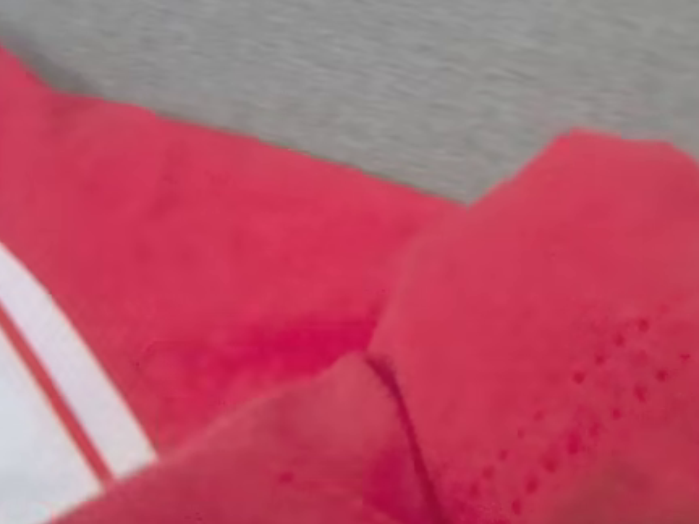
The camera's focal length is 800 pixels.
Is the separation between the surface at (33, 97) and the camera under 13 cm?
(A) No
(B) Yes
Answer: A
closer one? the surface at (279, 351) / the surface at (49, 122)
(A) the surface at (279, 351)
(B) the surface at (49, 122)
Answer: A
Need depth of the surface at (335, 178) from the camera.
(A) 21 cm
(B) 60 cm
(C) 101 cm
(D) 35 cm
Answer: A
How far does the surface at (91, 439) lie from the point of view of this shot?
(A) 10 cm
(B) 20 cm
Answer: B
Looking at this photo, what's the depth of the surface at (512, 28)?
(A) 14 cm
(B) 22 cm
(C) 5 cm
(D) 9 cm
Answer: B
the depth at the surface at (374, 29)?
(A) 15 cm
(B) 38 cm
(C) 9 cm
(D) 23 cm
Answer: D
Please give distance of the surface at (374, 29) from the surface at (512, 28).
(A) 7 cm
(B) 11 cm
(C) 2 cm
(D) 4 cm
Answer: D
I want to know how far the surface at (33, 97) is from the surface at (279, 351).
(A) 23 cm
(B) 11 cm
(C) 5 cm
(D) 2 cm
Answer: B
